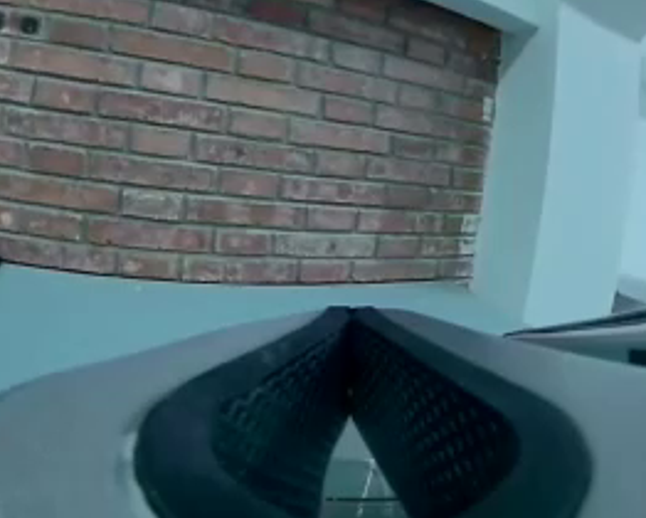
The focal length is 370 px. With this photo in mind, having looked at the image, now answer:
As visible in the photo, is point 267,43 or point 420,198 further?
point 420,198

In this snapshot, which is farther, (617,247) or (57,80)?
(617,247)

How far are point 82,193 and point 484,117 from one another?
93.6 cm

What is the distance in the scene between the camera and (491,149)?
0.894 meters

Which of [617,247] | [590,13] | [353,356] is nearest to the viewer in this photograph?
[353,356]

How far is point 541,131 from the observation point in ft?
2.430

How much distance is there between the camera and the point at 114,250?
0.692 meters

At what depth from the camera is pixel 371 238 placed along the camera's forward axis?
859 mm

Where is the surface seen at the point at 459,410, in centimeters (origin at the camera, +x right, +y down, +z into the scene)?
(2.8, 3.4, 7.9)

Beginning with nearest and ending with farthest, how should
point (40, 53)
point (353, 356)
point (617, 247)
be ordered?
point (353, 356) → point (40, 53) → point (617, 247)

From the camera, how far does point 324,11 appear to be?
649mm

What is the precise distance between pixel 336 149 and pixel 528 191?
471mm

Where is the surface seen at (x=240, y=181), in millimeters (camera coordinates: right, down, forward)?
(-165, -147, 722)

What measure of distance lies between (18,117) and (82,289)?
13.06 inches

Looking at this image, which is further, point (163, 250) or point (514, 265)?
point (514, 265)

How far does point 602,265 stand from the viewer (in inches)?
35.60

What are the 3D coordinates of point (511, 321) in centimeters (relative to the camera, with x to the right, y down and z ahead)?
(40.3, 15.5, 78.4)

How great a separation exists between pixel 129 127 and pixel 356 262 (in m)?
0.553

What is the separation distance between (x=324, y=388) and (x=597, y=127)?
3.308 feet

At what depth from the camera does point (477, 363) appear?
83 millimetres

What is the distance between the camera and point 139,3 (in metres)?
0.544

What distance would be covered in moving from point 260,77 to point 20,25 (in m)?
0.474

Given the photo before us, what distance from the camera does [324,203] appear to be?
0.794m
